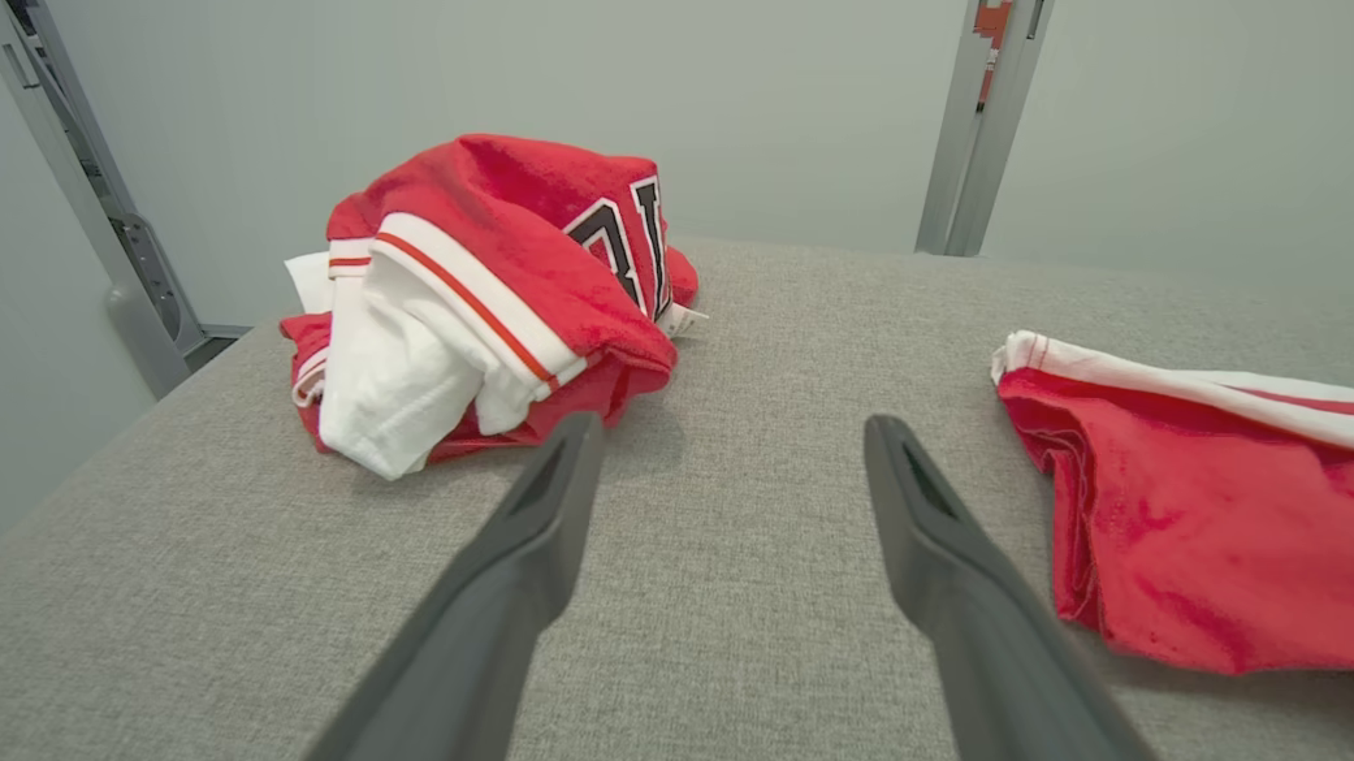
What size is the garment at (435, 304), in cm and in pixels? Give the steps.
Real span ≈ 15.7 cm
Edges: (294, 340), (670, 247)
Span in pixels = sqrt((670 - 294)^2 + (340 - 247)^2) = 387 px
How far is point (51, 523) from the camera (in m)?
0.229
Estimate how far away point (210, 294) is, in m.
0.836
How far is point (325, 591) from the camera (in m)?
0.200
